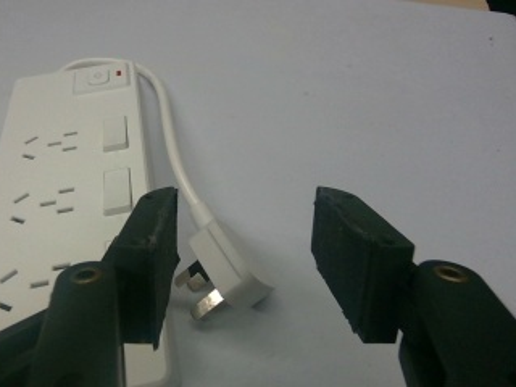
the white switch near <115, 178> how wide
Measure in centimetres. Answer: About 1.3 centimetres.
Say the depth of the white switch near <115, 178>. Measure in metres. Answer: About 0.185 metres.
